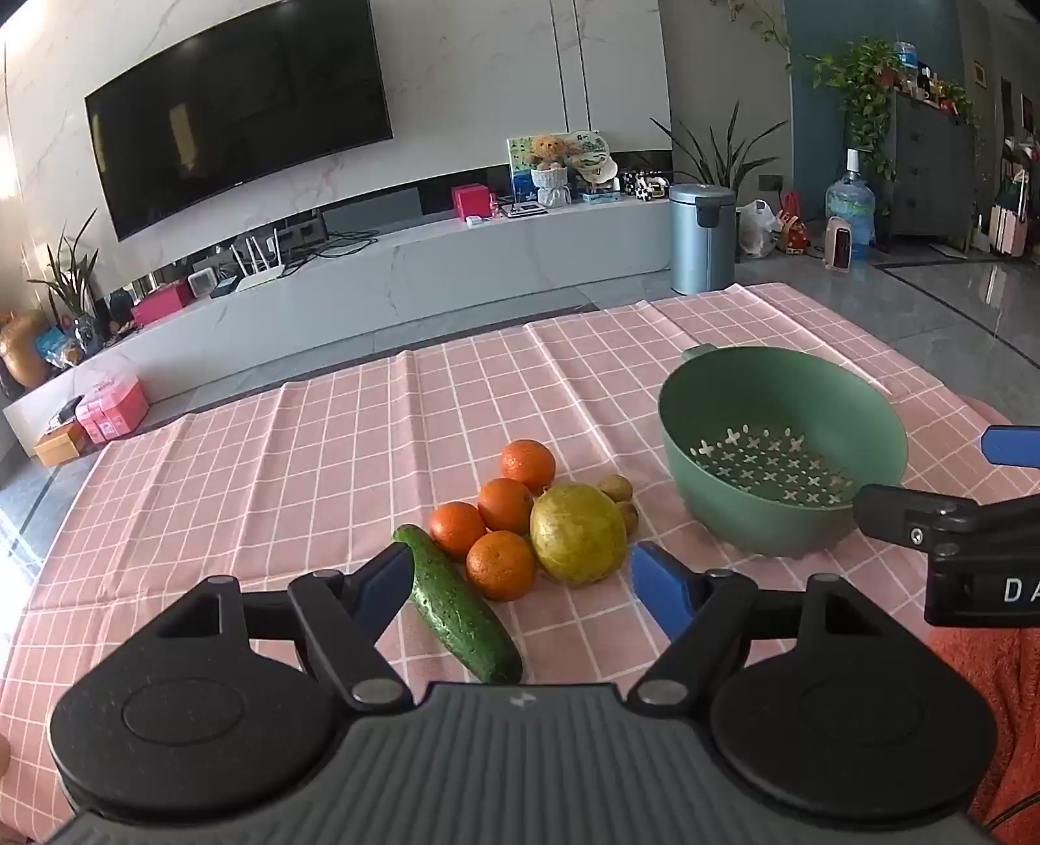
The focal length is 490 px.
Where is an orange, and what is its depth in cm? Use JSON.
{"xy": [500, 561], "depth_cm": 30.3}
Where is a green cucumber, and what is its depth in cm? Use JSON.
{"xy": [453, 608], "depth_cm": 27.8}
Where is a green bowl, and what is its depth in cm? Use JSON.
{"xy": [774, 438], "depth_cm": 40.4}
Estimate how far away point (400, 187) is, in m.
1.74
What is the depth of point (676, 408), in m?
0.37
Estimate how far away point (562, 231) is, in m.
1.72
